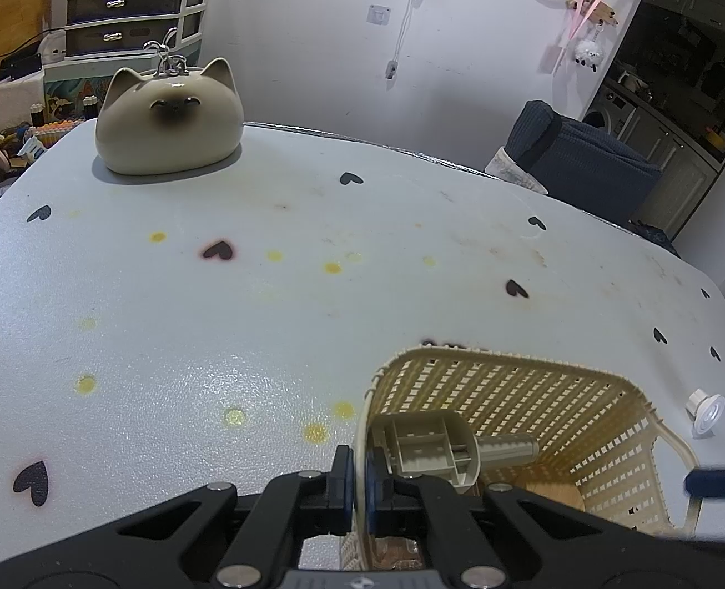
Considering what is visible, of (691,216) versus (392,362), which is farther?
(691,216)

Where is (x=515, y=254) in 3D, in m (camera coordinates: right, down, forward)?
(0.176, -0.050, 0.456)

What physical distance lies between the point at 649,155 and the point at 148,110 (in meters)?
2.624

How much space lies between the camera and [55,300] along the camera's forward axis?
270 mm

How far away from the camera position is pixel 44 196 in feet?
1.166

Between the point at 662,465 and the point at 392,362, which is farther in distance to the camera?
the point at 662,465

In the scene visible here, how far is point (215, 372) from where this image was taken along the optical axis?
264 mm

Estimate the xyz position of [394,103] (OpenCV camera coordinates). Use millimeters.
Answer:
(94, -566, 1125)

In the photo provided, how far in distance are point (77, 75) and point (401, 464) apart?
1.079 metres

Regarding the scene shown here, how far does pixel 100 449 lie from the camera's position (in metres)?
0.204

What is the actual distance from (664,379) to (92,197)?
66.8 cm

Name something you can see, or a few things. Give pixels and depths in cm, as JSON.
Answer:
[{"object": "cat-shaped ceramic pot", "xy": [171, 116], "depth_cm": 37.0}, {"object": "dark chair", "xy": [579, 155], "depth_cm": 73.7}]

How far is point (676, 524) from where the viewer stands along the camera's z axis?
0.822 ft

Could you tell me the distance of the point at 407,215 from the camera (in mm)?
453

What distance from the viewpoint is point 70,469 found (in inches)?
7.42

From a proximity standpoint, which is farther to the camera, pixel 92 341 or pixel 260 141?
pixel 260 141

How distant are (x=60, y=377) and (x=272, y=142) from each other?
1.277ft

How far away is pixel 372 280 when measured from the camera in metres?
0.363
